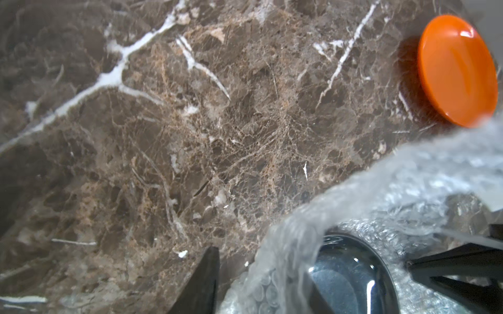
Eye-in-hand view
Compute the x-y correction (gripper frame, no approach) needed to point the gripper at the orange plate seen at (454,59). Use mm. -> The gripper should go 294mm to the right and 91mm up.
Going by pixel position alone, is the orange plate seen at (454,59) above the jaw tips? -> Yes.
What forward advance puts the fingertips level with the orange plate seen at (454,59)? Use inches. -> Close to 8.7in.
